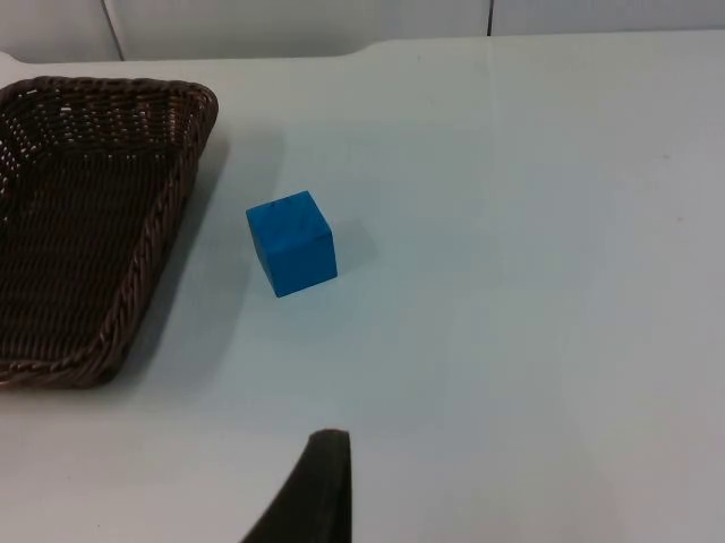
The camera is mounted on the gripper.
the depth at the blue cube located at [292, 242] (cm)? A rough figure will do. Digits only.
48
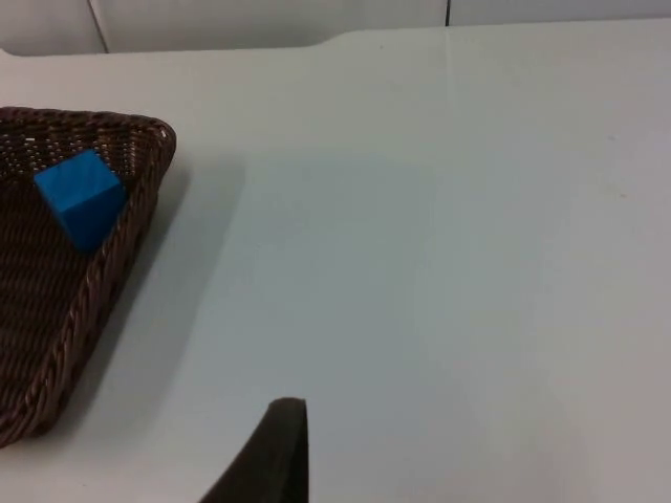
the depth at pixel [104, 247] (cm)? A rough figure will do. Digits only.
45
